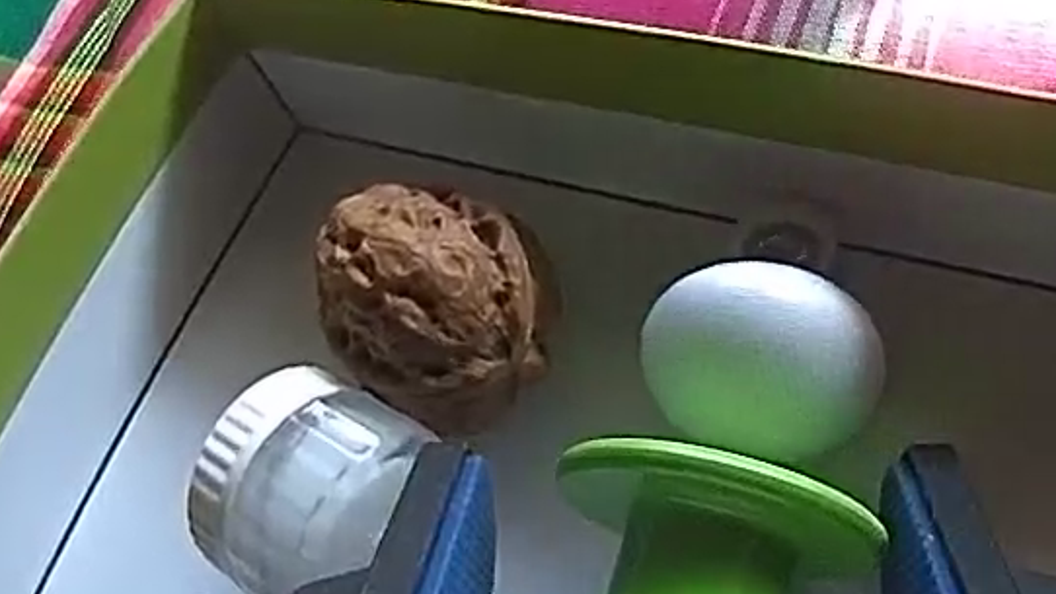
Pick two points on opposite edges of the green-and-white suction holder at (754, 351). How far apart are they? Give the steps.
Real span: about 3.0 cm
Edges: (557, 478), (860, 572)
Apparent span = sqrt((860 - 557)^2 + (572 - 478)^2) = 317 px
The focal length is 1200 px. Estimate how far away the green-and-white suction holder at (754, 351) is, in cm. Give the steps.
Depth = focal length * real span / apparent span = 1200 * 3.0 / 317 = 11.4 cm
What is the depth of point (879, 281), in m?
0.142
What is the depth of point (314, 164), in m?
0.172
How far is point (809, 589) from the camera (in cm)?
12.5
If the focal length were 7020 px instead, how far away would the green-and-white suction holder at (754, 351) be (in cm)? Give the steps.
Depth = focal length * real span / apparent span = 7020 * 3.0 / 317 = 66.4 cm
